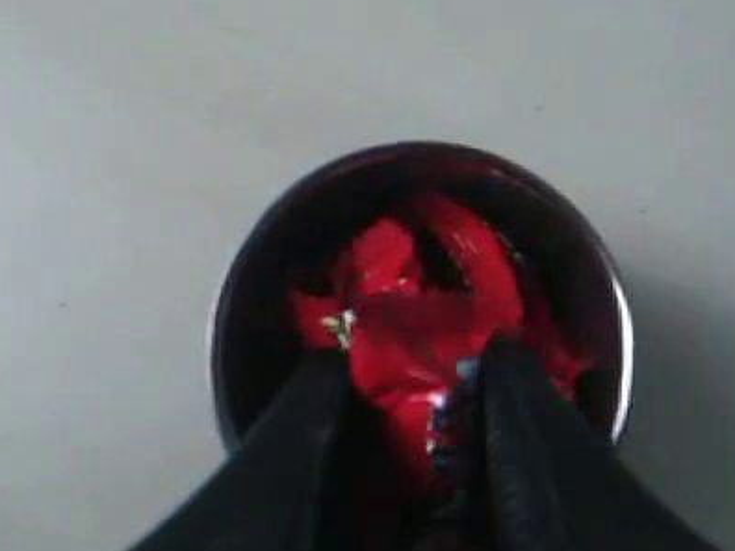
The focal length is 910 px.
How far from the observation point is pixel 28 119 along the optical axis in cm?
23.6

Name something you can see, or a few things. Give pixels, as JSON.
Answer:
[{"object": "cup", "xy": [232, 301]}, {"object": "red candy", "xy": [399, 329]}]

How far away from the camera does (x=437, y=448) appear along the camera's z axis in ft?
0.347

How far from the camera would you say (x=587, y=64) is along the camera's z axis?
9.00 inches

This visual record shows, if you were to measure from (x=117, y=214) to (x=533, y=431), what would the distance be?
0.523 feet

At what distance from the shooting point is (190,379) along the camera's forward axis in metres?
0.222

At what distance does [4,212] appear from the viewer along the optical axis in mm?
232

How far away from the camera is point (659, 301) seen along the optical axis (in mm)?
218

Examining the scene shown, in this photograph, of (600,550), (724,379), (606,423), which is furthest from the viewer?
(724,379)

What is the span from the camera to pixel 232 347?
5.68 inches

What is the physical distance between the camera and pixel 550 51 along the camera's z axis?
230 mm

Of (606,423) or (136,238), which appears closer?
(606,423)

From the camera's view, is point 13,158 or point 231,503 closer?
point 231,503

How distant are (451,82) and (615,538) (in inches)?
6.66

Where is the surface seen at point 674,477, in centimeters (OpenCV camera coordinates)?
(7.0, 4.5, 21.1)

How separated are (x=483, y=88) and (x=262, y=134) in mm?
58

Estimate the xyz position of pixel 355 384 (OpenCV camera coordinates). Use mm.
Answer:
(-1, 12, 107)

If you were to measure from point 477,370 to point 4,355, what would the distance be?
15.2 centimetres
